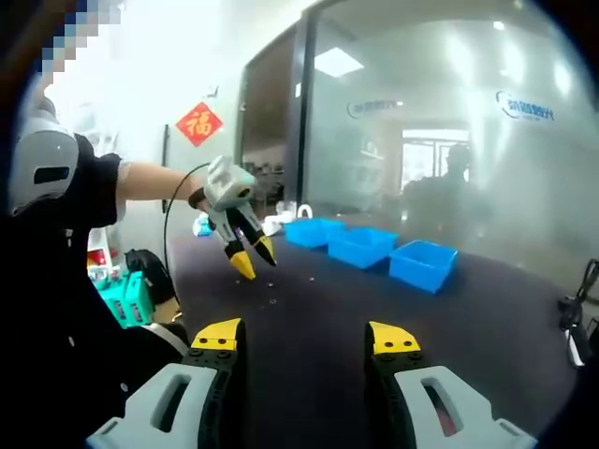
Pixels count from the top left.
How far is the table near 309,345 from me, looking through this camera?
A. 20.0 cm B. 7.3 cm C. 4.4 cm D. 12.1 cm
A. 20.0 cm

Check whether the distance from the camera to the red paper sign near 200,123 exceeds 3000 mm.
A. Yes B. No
B. No

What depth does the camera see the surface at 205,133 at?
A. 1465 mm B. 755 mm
A. 1465 mm

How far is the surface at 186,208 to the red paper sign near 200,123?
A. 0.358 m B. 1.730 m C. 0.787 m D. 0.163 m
C. 0.787 m

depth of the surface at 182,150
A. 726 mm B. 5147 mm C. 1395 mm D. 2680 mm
C. 1395 mm

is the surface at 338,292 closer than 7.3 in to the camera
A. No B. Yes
A. No

